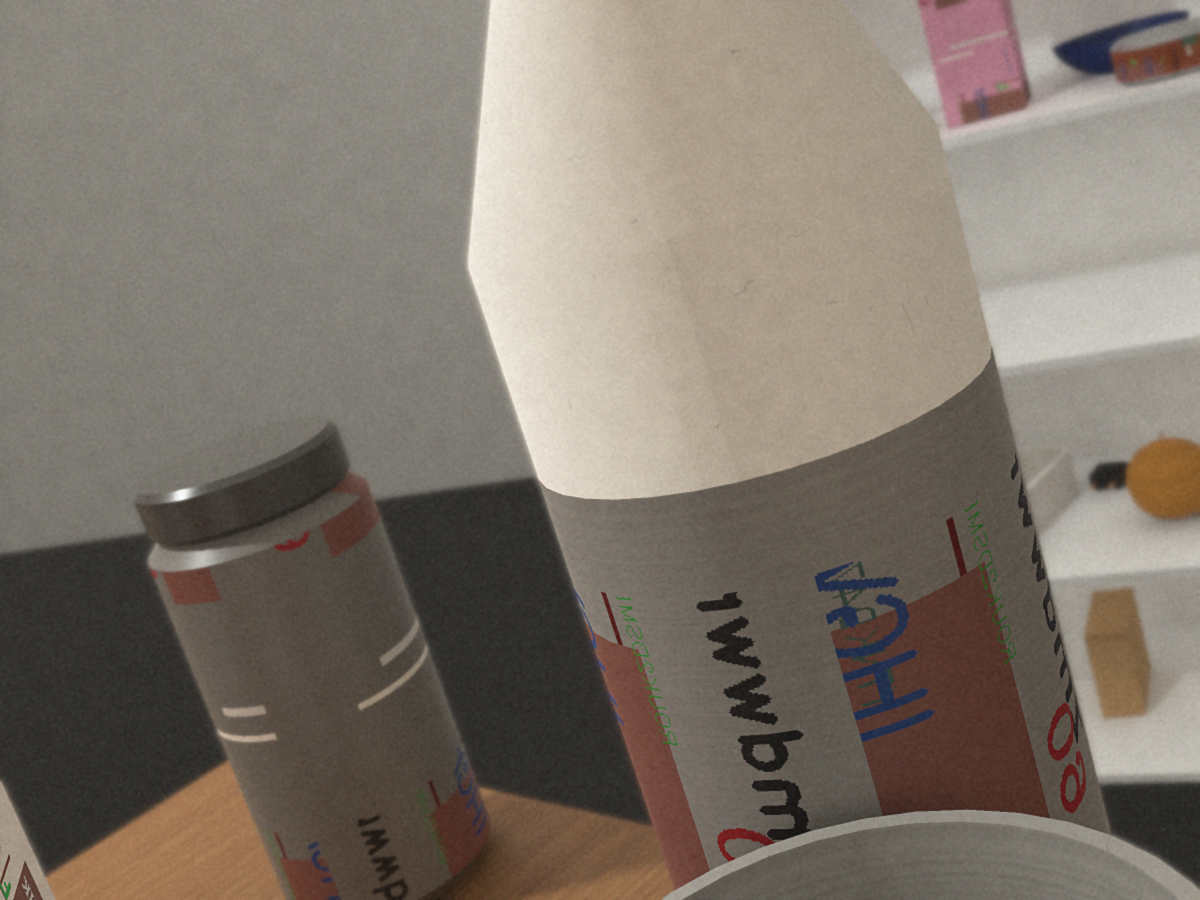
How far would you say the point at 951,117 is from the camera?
1368 millimetres

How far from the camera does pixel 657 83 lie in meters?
0.216

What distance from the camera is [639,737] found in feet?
0.839

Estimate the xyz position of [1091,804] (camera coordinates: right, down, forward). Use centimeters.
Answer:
(8.0, 5.8, 25.9)

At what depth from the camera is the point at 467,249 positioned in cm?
295.6

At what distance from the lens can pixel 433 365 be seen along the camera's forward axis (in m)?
3.092

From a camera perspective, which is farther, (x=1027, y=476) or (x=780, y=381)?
(x=1027, y=476)

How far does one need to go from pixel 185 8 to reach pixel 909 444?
3043 mm

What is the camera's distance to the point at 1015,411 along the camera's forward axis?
1712 mm

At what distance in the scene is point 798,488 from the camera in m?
0.223

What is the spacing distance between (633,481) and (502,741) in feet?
5.894

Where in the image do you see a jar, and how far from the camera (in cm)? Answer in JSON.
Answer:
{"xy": [313, 664], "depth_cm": 41.4}

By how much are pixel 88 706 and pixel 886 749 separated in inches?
100.21

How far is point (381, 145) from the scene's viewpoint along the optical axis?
295.2cm

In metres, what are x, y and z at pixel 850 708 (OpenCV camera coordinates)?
(0.037, 0.038, 0.232)

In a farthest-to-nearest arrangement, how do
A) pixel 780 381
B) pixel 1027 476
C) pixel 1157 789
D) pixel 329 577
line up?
pixel 1027 476 > pixel 1157 789 > pixel 329 577 > pixel 780 381

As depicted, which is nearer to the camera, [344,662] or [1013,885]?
[1013,885]

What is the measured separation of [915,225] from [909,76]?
1.470 meters
